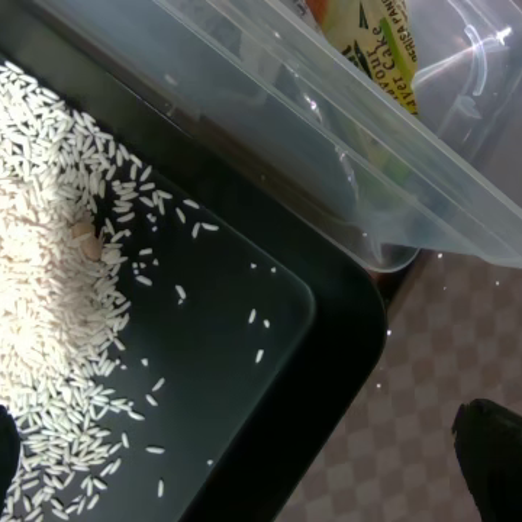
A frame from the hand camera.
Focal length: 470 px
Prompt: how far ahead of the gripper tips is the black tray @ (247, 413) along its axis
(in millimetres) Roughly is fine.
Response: 83 mm

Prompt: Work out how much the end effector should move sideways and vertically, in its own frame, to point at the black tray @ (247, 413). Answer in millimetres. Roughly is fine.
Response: right: 7 mm, down: 76 mm

